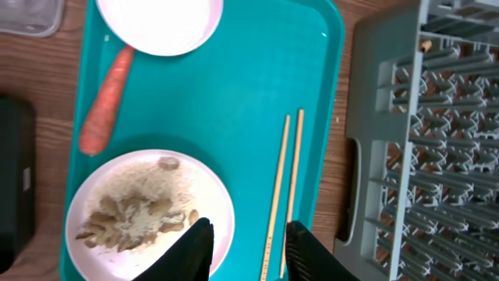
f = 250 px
- lateral and vertical fingertip move to the white bowl at <160, 23>: 10.0 cm to the left and 6.7 cm up
- the orange carrot at <105, 101> offset left or right of the jaws: 15.3 cm to the left
- the orange carrot at <105, 101> forward offset from the jaw tips along the tool axis: 18.6 cm
